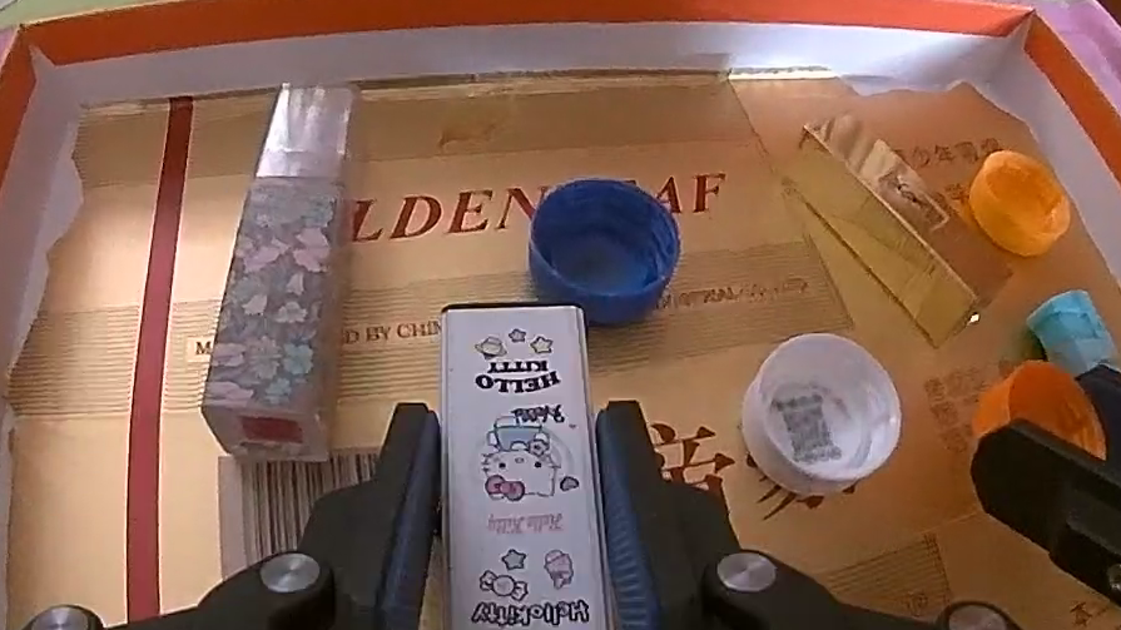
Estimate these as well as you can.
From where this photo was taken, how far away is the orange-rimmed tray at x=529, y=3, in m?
0.18 m

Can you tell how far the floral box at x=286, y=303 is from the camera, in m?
0.13 m

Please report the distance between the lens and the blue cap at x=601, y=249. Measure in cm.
16 cm

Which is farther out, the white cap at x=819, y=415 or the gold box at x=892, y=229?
the gold box

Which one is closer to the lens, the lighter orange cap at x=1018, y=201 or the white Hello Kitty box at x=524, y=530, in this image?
the white Hello Kitty box

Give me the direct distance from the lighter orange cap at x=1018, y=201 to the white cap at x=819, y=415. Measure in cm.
10 cm

